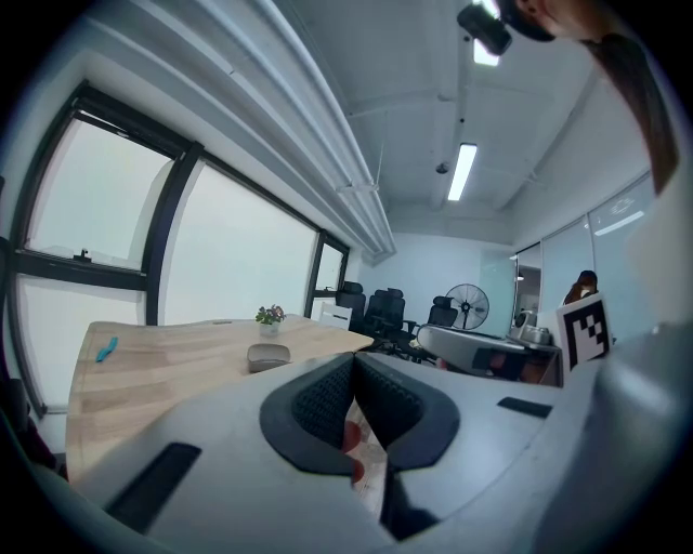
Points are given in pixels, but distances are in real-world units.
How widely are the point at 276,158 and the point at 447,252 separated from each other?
3.512m

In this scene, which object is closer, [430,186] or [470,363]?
[470,363]

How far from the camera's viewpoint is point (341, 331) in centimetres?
120.6

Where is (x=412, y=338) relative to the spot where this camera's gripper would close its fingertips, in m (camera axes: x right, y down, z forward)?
(0.928, 0.884, 2.122)

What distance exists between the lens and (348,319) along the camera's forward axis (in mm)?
1722

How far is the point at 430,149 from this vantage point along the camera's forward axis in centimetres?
202.7

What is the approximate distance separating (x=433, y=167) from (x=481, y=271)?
7.522ft

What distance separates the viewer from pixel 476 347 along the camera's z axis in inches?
4.23

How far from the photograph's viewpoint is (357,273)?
2.879 metres

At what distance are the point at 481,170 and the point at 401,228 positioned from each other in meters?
2.080

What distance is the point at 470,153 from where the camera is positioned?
138.7 centimetres

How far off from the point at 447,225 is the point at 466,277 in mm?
1241

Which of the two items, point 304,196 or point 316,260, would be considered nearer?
point 304,196

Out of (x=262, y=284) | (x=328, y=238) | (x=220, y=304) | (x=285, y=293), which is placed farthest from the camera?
(x=328, y=238)

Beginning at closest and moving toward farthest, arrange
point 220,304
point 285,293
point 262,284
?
point 220,304 → point 262,284 → point 285,293

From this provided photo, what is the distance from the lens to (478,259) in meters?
2.945

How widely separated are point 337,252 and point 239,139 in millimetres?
2153

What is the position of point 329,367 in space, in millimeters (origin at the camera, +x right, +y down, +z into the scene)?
(-11, 52, 84)

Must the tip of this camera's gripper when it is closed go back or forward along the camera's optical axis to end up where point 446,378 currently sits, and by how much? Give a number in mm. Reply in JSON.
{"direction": "back", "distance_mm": 52}

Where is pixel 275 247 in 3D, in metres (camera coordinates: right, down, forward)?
(-0.745, -0.282, 1.572)

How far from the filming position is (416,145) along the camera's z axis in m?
2.029

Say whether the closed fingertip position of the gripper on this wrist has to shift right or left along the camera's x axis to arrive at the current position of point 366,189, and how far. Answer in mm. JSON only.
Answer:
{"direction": "right", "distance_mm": 155}

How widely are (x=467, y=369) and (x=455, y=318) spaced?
2170 mm

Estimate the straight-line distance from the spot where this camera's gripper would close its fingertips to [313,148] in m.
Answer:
1.307

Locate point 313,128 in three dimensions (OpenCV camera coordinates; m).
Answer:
(-0.223, -0.933, 0.817)

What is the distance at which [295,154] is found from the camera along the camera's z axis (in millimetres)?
1094

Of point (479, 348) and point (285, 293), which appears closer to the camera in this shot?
point (479, 348)
